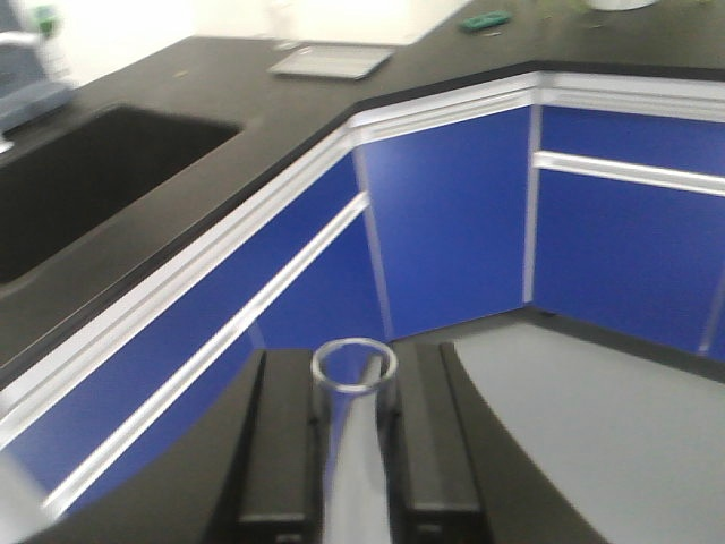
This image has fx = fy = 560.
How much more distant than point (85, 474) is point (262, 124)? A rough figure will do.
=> About 28 cm
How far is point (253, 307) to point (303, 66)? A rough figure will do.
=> About 55 cm
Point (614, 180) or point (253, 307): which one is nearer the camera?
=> Point (253, 307)
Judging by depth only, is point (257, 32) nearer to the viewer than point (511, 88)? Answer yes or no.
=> No
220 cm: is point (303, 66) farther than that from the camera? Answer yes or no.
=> No
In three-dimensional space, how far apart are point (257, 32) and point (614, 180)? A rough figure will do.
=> About 92 cm
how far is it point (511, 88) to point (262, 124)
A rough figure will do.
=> About 49 cm
